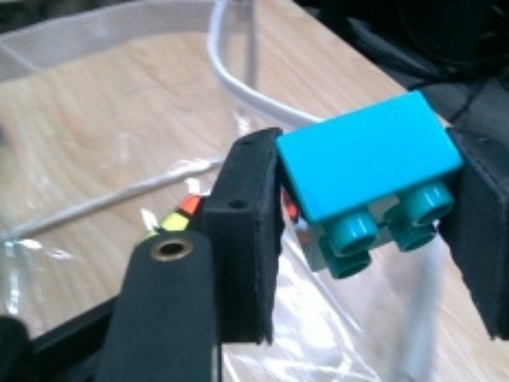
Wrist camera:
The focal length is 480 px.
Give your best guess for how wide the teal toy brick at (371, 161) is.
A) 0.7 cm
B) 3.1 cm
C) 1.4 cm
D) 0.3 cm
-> B)
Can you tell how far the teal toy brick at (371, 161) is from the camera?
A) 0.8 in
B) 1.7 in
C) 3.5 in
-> C)
